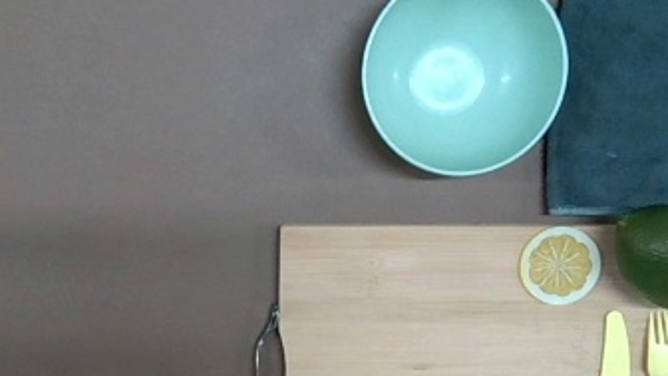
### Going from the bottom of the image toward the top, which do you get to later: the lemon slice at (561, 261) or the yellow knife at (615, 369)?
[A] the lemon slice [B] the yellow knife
A

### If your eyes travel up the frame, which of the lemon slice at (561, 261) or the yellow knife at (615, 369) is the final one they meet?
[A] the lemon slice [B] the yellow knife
A

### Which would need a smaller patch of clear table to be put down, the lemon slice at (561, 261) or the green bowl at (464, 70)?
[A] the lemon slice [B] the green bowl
A

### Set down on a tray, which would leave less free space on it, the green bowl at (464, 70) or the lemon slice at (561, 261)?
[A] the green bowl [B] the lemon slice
A

